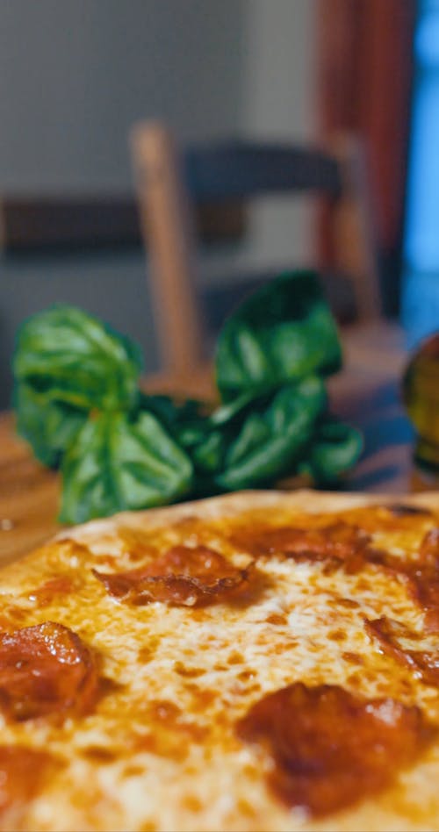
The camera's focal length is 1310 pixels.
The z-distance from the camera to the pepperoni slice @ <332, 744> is 37 cm.
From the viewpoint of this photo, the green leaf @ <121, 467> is 48 cm away.
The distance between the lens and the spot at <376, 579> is 44 cm.
